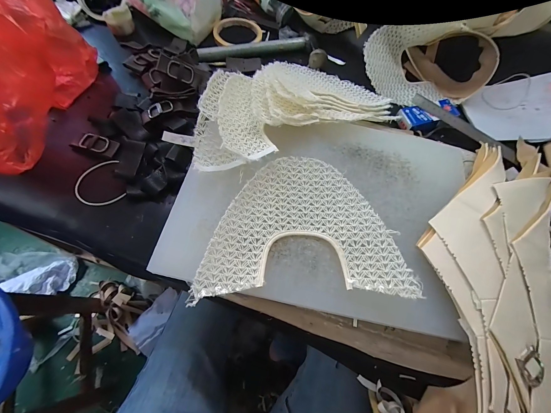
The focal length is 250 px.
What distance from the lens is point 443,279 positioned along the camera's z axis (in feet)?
0.850

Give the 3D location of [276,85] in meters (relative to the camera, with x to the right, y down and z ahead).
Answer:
(0.001, -0.162, 0.334)

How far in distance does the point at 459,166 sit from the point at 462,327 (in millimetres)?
224

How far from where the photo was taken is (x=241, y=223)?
0.910 feet

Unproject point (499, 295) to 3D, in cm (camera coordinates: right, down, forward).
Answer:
(22.0, 8.7, 24.5)

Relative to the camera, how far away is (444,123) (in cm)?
43.0

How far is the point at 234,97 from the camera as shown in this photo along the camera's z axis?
342mm

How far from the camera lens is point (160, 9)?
44.1 centimetres

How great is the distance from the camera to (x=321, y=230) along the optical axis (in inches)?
11.19

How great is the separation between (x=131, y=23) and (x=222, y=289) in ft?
1.676

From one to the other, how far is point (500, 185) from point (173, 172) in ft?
1.367

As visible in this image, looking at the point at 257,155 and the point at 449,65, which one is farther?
the point at 449,65

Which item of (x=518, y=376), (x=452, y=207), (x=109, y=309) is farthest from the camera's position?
(x=109, y=309)

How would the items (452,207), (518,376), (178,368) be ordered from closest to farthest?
(518,376) → (452,207) → (178,368)

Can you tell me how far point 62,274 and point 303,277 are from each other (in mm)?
1043

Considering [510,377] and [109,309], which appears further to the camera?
[109,309]

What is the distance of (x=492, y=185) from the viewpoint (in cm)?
31.2

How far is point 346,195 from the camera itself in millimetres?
299

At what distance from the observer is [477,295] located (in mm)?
247

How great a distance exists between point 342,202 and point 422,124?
246mm

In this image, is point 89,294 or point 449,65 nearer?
point 449,65

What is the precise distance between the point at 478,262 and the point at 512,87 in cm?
44.1

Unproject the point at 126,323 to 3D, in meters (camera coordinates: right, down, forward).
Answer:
(-0.521, 0.409, 0.872)
